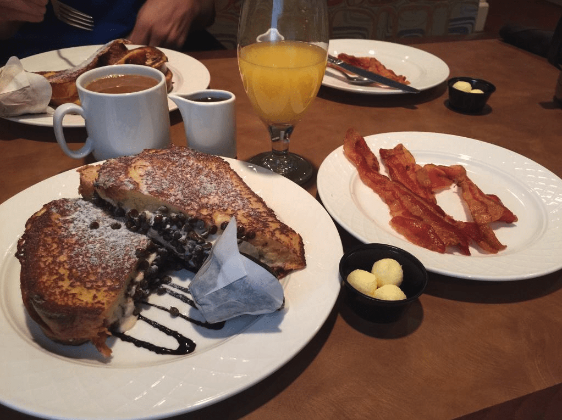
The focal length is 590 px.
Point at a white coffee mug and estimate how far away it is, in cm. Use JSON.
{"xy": [118, 116], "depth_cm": 49.9}
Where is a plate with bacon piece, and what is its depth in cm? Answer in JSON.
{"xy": [385, 66], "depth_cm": 74.6}
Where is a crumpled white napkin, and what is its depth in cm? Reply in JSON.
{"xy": [234, 283], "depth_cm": 37.5}
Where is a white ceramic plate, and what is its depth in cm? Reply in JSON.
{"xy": [77, 55], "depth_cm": 71.8}
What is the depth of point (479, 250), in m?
0.450
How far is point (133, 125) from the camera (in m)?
0.508
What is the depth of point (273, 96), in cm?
49.5
